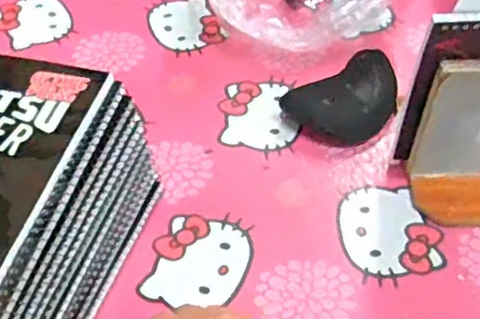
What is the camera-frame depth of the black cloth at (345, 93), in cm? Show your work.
Opposite edges: (286, 118), (389, 60)
True size across the line of sight ≈ 10.1 cm
Size in pixels = √((389 − 286)² + (118 − 60)²) = 118 px
Focal length ≈ 610 px
Distance from the camera = focal length × true size / size in pixels = 610 × 10.1 / 118 = 52.2 cm
